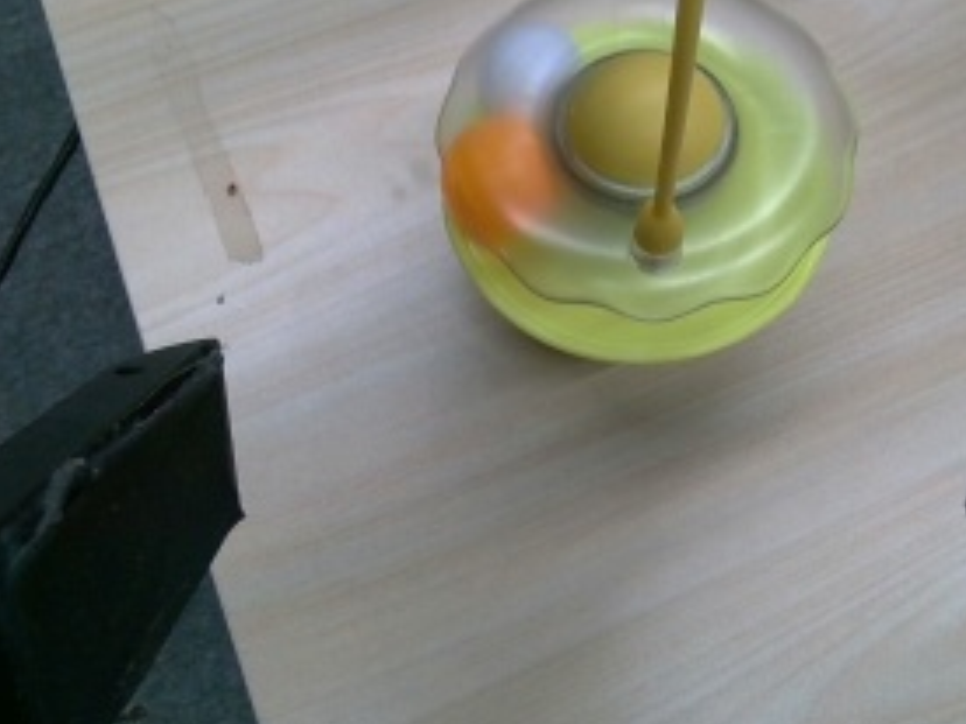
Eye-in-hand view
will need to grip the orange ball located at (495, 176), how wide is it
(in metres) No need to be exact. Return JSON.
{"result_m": 0.02}
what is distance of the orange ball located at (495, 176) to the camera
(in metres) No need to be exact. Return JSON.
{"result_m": 0.15}
